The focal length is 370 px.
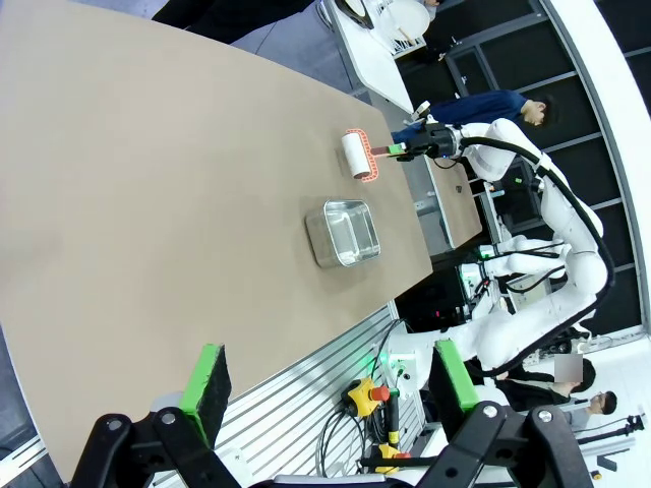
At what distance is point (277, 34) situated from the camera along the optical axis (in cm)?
238.6

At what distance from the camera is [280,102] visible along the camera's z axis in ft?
2.38

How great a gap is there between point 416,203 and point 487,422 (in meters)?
2.11

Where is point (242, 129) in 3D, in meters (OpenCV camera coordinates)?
(-0.141, -0.208, 0.607)

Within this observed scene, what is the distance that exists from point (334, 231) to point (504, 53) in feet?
15.32

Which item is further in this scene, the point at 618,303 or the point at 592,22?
the point at 618,303

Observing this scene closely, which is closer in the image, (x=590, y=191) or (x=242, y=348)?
(x=242, y=348)

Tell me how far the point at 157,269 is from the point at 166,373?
0.407 ft

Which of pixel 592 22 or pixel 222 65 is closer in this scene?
pixel 222 65

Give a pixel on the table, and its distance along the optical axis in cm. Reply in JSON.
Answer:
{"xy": [153, 182], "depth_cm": 43.7}

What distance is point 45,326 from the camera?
286 mm

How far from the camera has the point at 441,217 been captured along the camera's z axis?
2022mm

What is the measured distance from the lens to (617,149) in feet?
10.47

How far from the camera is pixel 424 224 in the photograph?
2133 mm

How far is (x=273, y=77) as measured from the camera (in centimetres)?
72.5

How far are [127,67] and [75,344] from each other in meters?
0.38

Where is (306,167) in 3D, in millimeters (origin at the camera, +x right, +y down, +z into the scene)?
(-36, -169, 742)

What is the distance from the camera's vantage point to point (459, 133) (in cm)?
88.0
